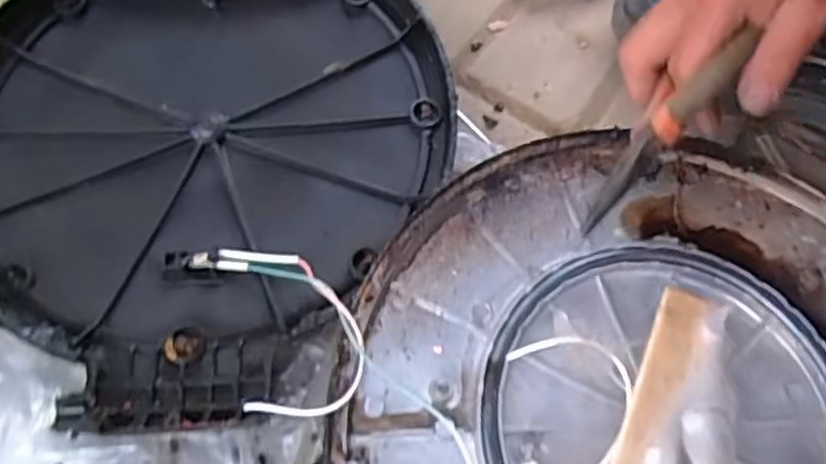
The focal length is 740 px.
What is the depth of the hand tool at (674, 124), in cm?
37.4
